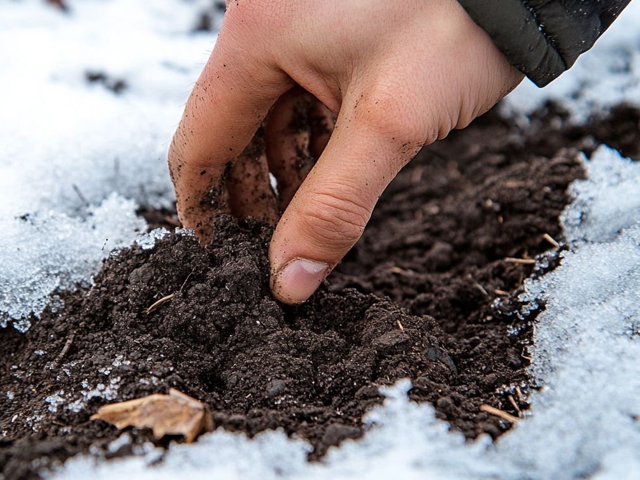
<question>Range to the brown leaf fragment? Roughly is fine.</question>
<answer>~24 centimetres</answer>
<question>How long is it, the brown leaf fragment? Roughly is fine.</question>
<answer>~4 centimetres</answer>
